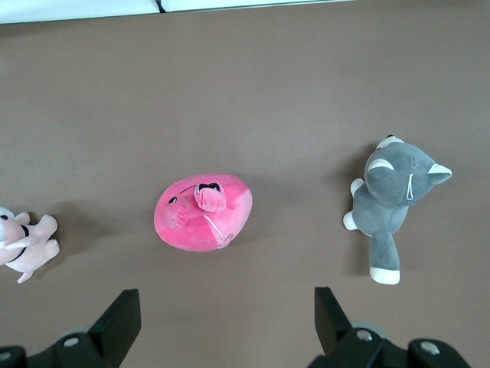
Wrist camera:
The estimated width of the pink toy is 18 centimeters.
